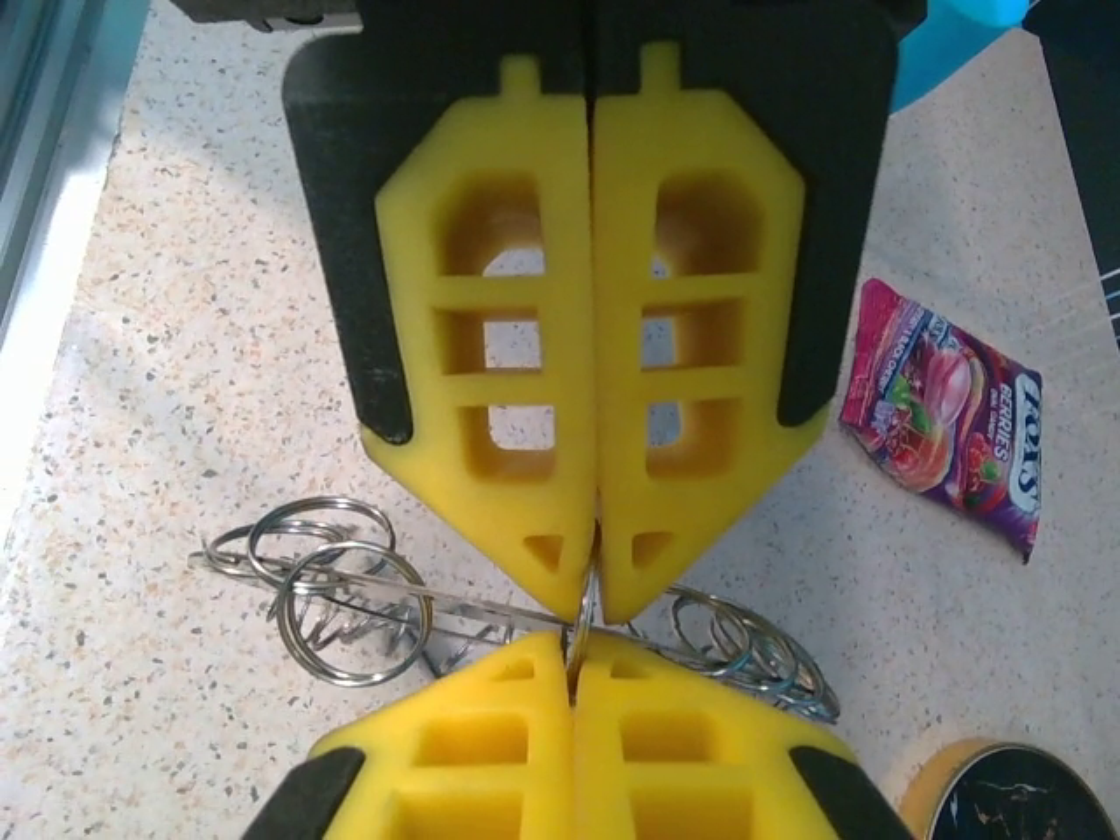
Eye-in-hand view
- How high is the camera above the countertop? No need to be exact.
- approx. 12 in
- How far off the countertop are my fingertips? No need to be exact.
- approx. 8 in
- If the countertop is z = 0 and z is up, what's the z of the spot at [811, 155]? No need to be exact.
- approx. 10 in
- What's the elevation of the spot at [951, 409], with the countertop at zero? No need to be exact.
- approx. 1 in
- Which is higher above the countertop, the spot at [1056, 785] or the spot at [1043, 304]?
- the spot at [1056, 785]
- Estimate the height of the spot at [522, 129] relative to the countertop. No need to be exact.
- approx. 10 in
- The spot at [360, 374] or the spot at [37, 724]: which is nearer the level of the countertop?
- the spot at [37, 724]
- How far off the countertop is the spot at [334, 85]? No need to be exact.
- approx. 10 in
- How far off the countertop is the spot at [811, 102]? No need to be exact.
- approx. 11 in
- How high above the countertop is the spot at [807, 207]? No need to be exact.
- approx. 10 in
